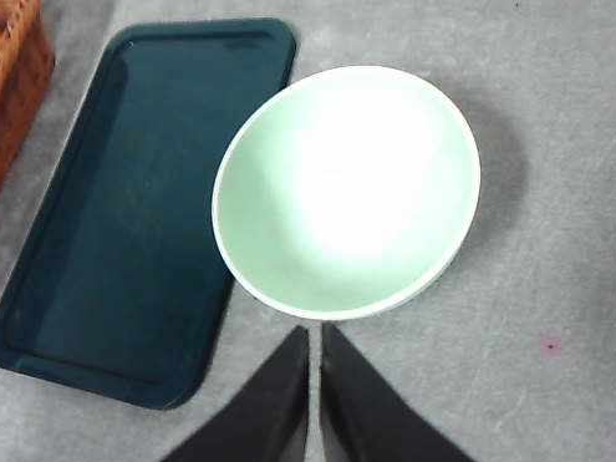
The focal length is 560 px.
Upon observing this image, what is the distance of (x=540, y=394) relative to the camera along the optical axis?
0.867ft

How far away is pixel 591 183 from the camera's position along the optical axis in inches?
11.40

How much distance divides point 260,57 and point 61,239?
187 millimetres

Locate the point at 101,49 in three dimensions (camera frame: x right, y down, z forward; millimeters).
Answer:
(-169, -149, 457)

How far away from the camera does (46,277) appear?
38.3 cm

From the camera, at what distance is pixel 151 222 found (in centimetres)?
37.2

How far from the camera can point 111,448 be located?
0.33 metres

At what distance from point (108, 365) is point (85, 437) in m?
0.04

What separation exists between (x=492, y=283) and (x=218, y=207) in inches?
5.80

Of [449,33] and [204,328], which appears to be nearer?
[204,328]

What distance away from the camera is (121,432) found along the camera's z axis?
12.95 inches

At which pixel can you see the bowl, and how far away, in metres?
(346, 191), 0.340 metres

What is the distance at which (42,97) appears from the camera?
0.46 metres

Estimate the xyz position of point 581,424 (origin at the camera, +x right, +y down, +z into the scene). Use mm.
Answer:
(122, 86, 255)

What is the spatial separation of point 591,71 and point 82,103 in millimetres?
352

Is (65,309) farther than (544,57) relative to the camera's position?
Yes

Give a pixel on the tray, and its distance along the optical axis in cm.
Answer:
(142, 203), 38.0 cm

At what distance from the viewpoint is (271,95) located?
0.37m

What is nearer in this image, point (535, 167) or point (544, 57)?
point (535, 167)
